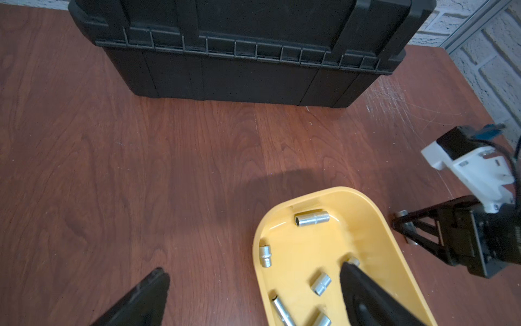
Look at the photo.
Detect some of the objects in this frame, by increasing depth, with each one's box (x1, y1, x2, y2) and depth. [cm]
1. black plastic toolbox: [69, 0, 436, 107], 23.4 cm
2. yellow plastic tray: [253, 187, 437, 326], 24.1 cm

